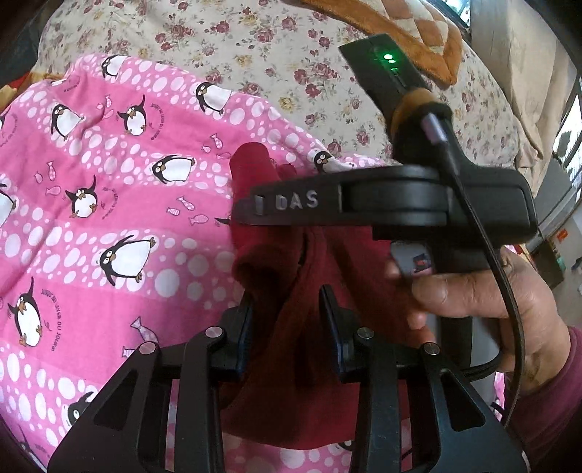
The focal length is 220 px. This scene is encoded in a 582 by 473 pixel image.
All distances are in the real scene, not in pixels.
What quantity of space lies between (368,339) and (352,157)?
0.278m

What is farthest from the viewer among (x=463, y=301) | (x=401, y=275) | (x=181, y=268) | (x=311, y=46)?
(x=311, y=46)

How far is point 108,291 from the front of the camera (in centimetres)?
12.4

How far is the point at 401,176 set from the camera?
6.0 cm

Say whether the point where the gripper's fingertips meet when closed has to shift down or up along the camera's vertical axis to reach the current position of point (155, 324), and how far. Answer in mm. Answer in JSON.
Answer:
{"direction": "down", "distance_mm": 24}

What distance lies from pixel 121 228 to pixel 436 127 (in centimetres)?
23.8

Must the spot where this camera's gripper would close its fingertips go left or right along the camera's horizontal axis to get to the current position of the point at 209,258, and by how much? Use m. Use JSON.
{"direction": "left", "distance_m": 0.067}

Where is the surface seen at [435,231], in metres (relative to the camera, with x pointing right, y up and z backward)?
(0.053, 0.003, -0.068)

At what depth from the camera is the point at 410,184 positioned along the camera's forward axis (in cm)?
5.9

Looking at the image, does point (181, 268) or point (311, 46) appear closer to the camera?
point (181, 268)

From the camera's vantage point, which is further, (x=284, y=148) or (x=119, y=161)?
(x=284, y=148)

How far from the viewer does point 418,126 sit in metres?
0.067

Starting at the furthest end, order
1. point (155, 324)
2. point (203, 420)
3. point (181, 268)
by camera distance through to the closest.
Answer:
point (181, 268)
point (155, 324)
point (203, 420)

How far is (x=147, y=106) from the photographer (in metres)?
0.221

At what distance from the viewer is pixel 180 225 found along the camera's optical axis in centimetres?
19.4

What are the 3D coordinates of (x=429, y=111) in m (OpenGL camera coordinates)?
(0.053, 0.048, -0.062)

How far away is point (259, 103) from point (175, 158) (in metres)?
0.133

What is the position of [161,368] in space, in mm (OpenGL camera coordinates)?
(-45, -46, -60)

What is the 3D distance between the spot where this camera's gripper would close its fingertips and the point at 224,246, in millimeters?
95

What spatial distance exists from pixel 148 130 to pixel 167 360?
29.4 centimetres

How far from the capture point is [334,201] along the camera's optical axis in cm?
7.2

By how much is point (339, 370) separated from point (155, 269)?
0.489 ft

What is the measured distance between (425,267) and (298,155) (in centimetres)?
24.0

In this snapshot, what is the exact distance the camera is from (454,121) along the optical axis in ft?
1.188

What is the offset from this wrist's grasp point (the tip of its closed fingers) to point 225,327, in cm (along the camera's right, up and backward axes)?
(-2.5, -0.1, 4.8)

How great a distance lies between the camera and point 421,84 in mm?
65

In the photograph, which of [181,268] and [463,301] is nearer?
[463,301]
